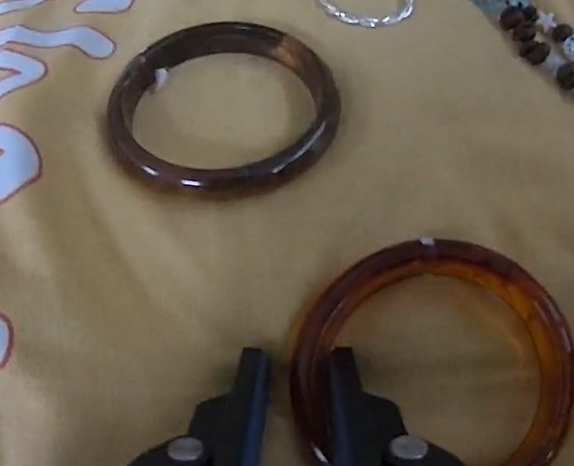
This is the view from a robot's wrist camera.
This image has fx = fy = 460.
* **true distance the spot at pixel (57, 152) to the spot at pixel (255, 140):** 63mm
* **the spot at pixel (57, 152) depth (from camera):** 130mm
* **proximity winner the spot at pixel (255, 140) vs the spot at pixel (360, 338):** the spot at pixel (360, 338)
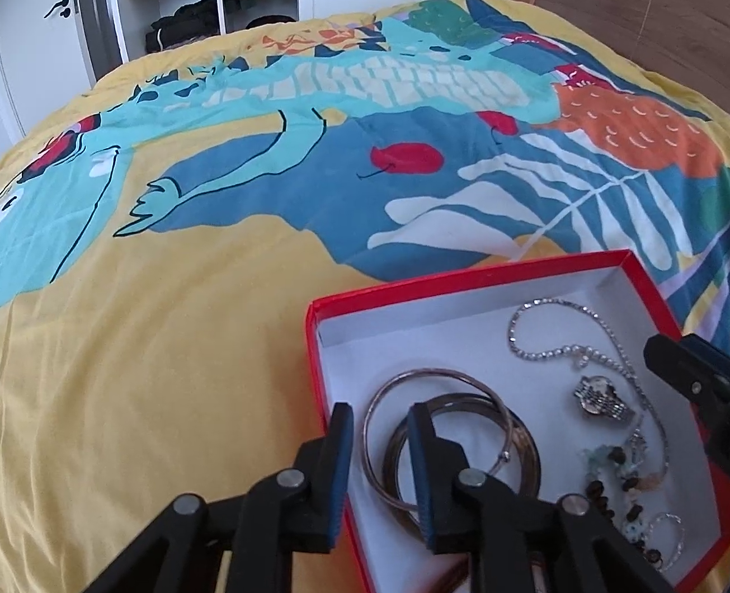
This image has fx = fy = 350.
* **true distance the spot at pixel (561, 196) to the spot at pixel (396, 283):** 197mm
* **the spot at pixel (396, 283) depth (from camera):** 150mm
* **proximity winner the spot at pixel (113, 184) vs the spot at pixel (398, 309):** the spot at pixel (398, 309)
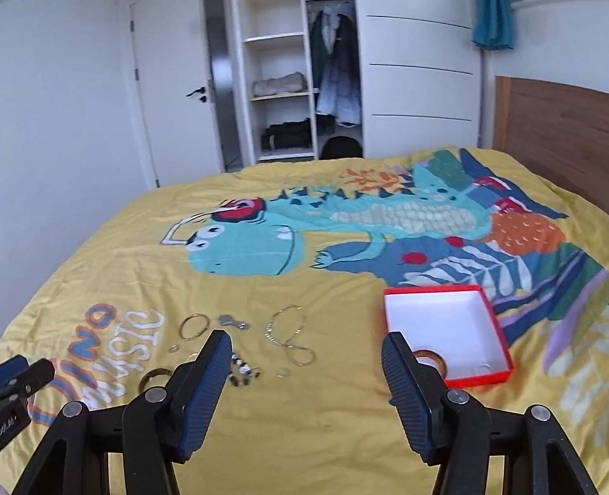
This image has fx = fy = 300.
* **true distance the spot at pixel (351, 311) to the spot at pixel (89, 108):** 2213mm
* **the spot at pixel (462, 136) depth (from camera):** 1547mm
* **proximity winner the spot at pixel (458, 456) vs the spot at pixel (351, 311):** the spot at pixel (458, 456)
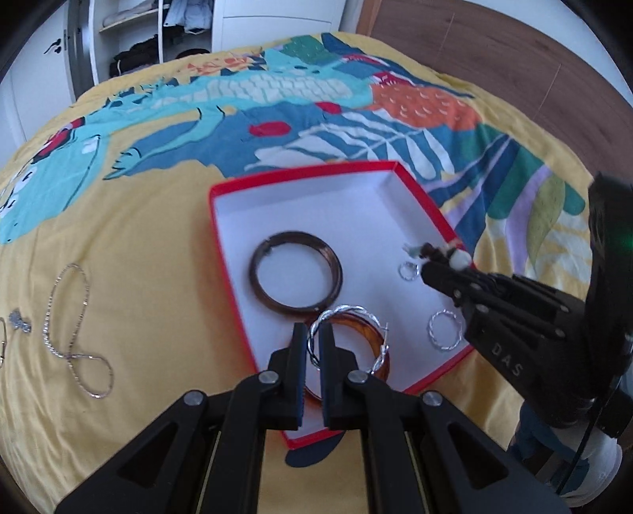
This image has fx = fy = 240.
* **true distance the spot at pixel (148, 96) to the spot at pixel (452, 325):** 724mm
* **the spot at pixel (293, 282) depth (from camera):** 191mm
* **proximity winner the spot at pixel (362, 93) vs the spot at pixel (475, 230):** the spot at pixel (475, 230)
